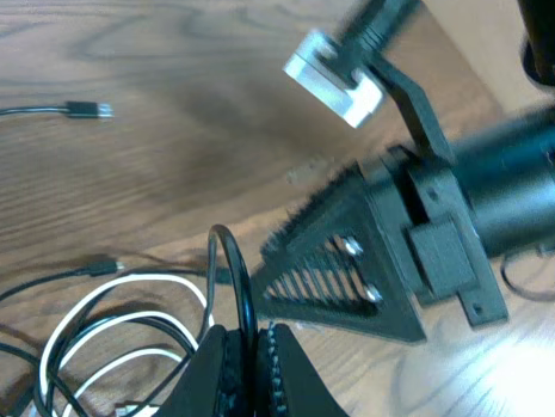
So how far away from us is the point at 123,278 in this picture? 12.1 inches.
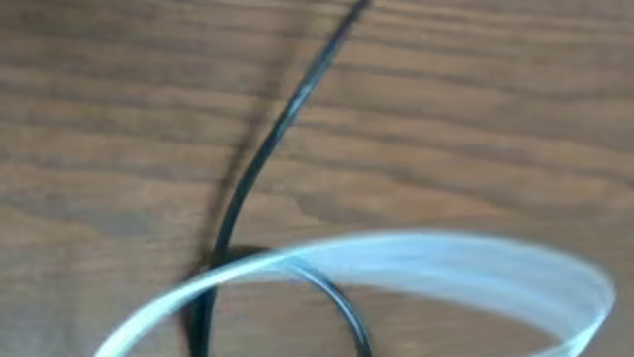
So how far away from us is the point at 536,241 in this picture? 13.2 inches.
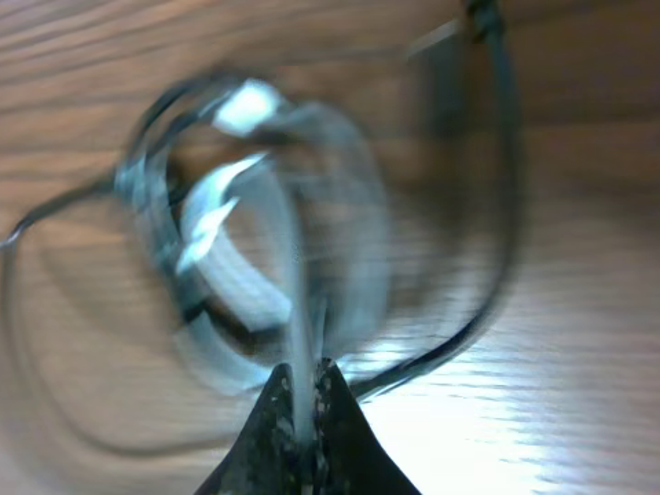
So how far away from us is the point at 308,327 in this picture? 6.2 inches.
